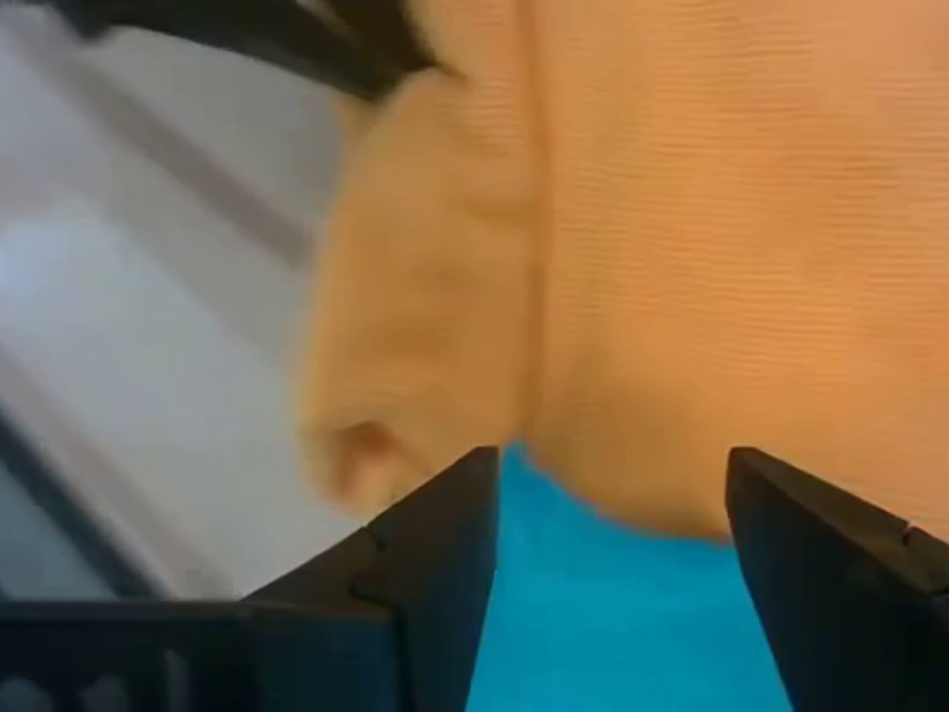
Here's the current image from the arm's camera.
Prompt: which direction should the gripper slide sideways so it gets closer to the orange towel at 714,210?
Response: right

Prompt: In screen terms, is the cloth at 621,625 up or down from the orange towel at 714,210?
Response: down

